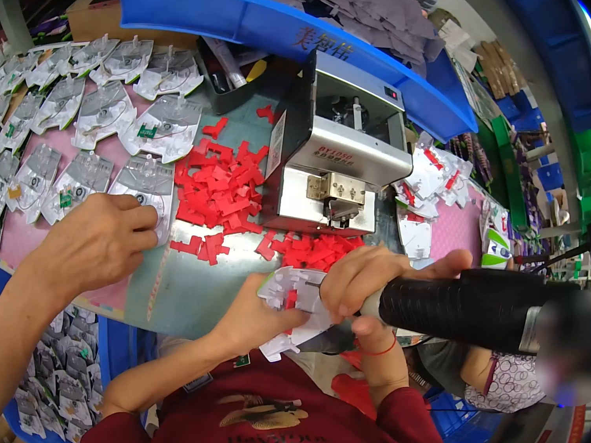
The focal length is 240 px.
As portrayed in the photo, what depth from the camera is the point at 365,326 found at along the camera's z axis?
0.131 meters

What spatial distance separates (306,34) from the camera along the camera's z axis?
20.9cm

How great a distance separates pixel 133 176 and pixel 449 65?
0.567 meters

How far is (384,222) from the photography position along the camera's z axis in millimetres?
394

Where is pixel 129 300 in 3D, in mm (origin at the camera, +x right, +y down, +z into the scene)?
(-199, 94, 229)

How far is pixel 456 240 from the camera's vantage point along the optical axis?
0.481 meters

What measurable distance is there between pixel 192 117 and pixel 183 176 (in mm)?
85

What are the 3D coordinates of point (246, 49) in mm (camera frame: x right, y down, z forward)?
(-71, -260, 289)

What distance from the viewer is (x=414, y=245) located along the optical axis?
384 mm

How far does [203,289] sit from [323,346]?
18.7 centimetres

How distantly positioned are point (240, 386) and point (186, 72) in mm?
491

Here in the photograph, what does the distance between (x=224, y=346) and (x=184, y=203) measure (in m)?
0.172

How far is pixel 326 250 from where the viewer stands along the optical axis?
0.302 meters

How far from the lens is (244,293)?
222 mm

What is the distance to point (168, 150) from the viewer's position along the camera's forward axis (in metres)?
0.258

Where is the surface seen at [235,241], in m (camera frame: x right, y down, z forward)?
(-0.075, 0.025, 0.295)

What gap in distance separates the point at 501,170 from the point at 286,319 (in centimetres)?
109.5

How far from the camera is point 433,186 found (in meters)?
0.389
